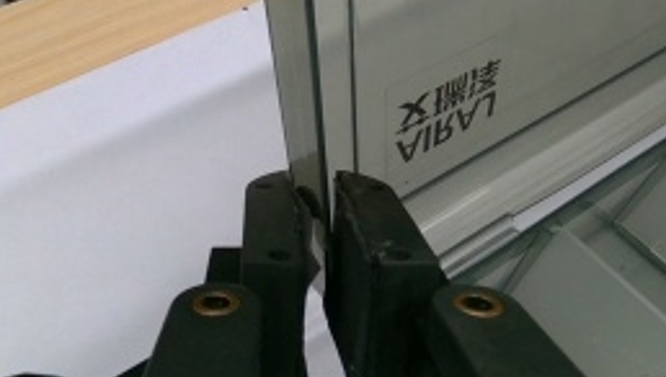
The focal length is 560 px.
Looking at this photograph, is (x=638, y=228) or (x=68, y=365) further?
(x=638, y=228)

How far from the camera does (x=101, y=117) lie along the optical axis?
0.20 meters

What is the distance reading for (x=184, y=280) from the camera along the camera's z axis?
160mm

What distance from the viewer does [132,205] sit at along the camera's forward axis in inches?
6.90

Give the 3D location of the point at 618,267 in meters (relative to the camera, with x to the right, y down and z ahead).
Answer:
(0.081, 0.023, 0.169)

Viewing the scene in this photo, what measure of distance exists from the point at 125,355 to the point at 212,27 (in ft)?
0.46

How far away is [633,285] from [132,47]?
0.715 ft

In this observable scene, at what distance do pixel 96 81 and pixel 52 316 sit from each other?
0.10 metres

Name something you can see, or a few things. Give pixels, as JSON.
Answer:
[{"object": "pane", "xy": [556, 37]}]

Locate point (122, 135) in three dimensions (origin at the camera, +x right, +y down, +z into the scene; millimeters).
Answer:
(-75, -19, 193)

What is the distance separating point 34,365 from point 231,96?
0.370 ft

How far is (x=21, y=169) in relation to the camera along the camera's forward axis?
7.15 inches

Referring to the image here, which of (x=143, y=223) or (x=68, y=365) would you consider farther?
(x=143, y=223)

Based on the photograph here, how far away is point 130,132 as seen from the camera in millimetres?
194

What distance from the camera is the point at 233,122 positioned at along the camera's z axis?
19.9 cm

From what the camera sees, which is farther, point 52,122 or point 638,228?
point 52,122

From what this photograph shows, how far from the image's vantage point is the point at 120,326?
5.90 inches

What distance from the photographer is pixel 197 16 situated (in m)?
0.27
